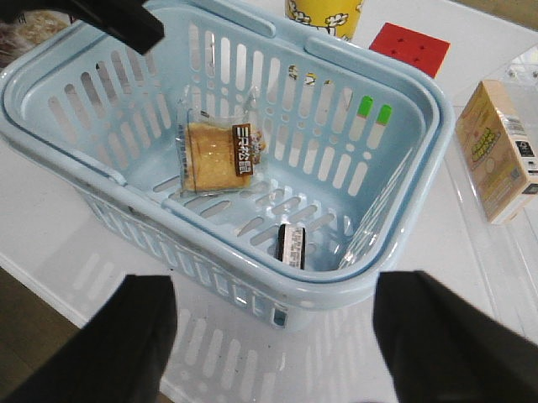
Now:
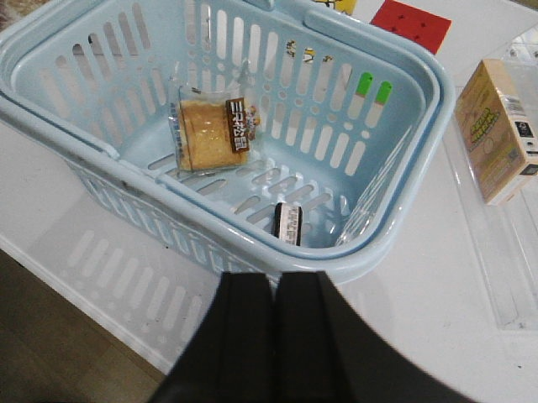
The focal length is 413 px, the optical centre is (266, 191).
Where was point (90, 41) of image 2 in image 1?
[98, 68]
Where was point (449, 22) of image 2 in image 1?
[447, 44]
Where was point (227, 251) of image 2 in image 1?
[231, 274]
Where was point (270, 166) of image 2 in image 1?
[273, 187]
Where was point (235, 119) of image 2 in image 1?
[241, 144]
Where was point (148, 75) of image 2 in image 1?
[153, 100]
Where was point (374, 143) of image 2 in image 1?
[376, 165]
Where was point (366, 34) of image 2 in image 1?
[366, 59]
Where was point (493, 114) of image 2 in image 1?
[494, 134]
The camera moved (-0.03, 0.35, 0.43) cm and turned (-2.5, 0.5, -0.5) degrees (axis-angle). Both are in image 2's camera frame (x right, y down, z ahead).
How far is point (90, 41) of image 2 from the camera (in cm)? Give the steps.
Match in image 1: (98, 68)
Lens distortion: small
With the camera's turn undone = (98, 68) rotated by (2.5, -0.5, 0.5) degrees = (93, 46)
Shift in y = 46 - 41 = 5 px, too small to triangulate
Estimated depth: about 37.6 cm
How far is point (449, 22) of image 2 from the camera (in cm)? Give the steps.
Match in image 1: (447, 44)
Lens distortion: small
With the camera's turn undone = (447, 44) rotated by (2.5, -0.5, 0.5) degrees = (447, 26)
Shift in y = 26 - 22 = 4 px, too small to triangulate
Estimated depth: about 52.1 cm
